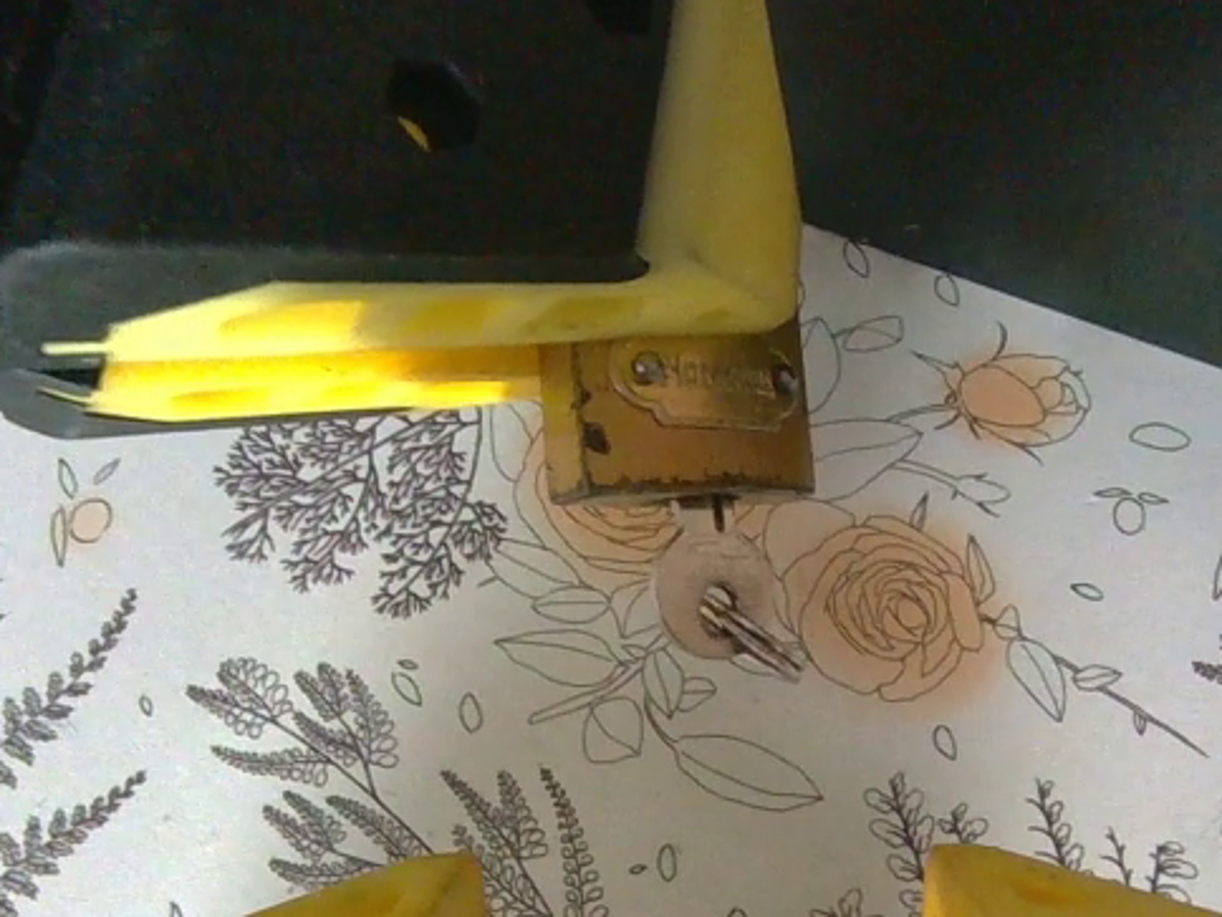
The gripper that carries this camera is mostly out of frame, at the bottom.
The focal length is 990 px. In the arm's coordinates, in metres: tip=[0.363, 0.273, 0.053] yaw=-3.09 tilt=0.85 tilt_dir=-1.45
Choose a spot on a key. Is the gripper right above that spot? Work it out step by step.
Key: at (715, 574)
Where the gripper would land: (722, 913)
Offset right in the picture ≈ -0.001 m
Offset up in the picture ≈ 0.046 m
Picture right, in the arm's axes = (cos(yaw), sin(yaw)) = (cos(-3.09), sin(-3.09)) = (-0.999, -0.052)
Picture up, in the arm's axes = (-sin(yaw), cos(yaw)) = (0.052, -0.999)
Move = offset right × picture right + offset up × picture up = -0.001 × (-0.999, -0.052) + 0.046 × (0.052, -0.999) = (0.003, -0.046) m
Goal = tip + move = (0.363, 0.273) + (0.003, -0.046) = (0.366, 0.227) m
Distance to move = √(0.003² + (-0.046)²) = 0.046 m
Lined up (within 0.02 m)? 0.046 ≥ 0.02, so no
